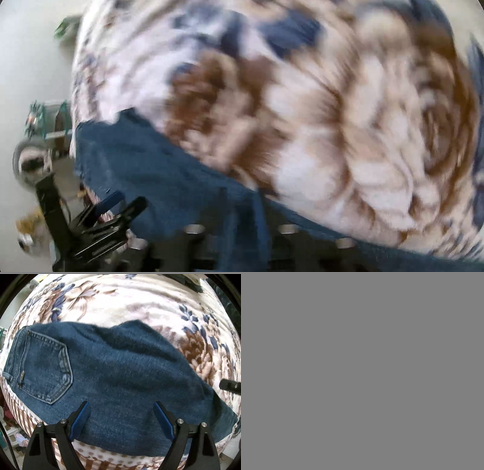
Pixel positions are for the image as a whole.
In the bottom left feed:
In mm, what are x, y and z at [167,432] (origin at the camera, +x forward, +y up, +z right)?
(68, -53, 44)

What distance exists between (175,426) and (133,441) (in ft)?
0.284

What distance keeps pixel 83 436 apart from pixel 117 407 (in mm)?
78

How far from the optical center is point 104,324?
4.80 inches

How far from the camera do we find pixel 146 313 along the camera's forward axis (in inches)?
4.79

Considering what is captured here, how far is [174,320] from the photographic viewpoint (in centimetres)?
12.1

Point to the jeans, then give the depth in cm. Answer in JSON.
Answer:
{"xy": [120, 372], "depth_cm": 12.3}

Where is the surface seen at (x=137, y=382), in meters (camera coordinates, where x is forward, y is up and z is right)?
(0.125, -0.008, 0.022)

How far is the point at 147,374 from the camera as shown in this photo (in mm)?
119

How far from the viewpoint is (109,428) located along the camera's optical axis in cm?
12.5

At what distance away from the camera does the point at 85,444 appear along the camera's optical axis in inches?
4.79

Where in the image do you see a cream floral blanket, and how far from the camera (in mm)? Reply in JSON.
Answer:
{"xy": [135, 301], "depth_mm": 123}

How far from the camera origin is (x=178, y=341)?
0.118 metres

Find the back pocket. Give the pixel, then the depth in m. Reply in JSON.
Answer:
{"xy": [45, 370], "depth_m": 0.128}

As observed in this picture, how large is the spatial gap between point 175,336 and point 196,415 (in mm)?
146

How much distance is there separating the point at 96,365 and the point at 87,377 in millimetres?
24

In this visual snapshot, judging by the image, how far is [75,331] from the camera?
0.124m
